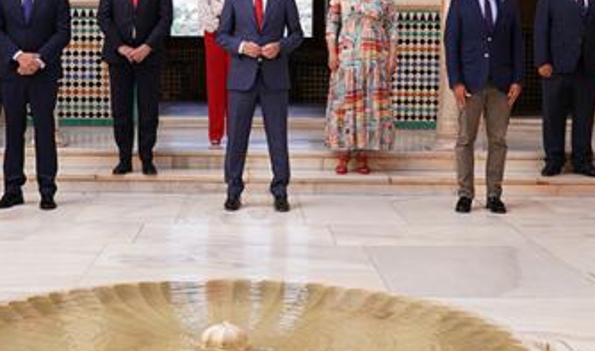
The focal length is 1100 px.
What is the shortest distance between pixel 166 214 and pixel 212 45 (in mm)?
1938

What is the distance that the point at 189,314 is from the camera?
2.79 meters

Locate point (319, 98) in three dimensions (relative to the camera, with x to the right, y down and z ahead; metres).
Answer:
(0.25, -0.85, 12.22)

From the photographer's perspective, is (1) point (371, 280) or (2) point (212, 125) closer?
(1) point (371, 280)

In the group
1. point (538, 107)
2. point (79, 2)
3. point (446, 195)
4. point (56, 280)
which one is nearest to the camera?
point (56, 280)

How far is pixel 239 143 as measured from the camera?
5.65 metres

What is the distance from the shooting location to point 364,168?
21.9 feet

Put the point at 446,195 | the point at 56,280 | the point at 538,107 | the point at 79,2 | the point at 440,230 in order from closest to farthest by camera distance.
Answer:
the point at 56,280 < the point at 440,230 < the point at 446,195 < the point at 79,2 < the point at 538,107

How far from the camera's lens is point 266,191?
6325 millimetres

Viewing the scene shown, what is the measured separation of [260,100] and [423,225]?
3.48 feet

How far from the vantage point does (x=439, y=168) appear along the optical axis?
6.82 metres

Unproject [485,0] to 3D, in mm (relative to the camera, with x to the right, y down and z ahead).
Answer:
(946, -881, 5561)

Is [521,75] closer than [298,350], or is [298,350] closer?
[298,350]

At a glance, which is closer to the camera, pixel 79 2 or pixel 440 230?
pixel 440 230

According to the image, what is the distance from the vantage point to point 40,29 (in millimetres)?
5509

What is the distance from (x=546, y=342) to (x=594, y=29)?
12.5 ft

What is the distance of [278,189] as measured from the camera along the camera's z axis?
564 cm

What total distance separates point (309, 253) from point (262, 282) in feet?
4.76

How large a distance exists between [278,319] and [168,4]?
3665mm

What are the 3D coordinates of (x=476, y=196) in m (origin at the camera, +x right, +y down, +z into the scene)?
(1.02, 0.12, 6.36)

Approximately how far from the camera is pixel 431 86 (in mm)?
8913

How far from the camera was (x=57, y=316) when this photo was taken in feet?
8.97

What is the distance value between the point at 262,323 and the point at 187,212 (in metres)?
2.83
